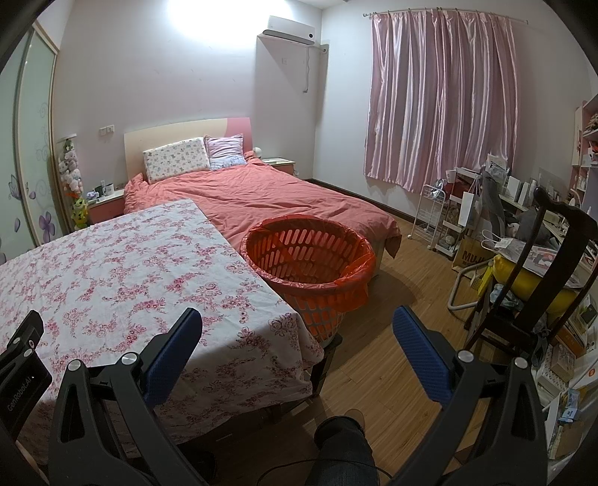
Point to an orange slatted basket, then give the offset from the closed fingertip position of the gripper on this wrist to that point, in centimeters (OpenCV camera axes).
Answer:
[308, 258], offset (2.4, 0.3, 49.1)

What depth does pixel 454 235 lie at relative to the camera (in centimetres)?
178.6

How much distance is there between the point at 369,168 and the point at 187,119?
219.5 cm

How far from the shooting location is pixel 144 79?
147.7cm

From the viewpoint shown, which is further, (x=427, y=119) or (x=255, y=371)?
(x=427, y=119)

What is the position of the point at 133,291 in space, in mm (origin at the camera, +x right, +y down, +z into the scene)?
(-272, 77, 299)

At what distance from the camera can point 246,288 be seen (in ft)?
1.10

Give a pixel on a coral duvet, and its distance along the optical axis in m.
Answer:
(284, 194), 1.533 m

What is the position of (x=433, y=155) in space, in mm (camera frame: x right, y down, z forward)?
(1365, -904, 1944)

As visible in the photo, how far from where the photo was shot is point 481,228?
4.785ft

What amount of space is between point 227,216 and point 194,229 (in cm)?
71.6

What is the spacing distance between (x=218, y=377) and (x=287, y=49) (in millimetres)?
3422

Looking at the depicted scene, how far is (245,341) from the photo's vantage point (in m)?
0.26

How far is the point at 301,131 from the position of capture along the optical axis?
3.02 m

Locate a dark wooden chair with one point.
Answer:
(538, 284)

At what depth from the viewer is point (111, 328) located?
0.744 ft

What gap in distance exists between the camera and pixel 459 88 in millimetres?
1421

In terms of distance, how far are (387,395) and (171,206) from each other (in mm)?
1108

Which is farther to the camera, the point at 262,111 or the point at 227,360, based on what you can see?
the point at 262,111

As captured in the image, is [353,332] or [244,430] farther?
[353,332]
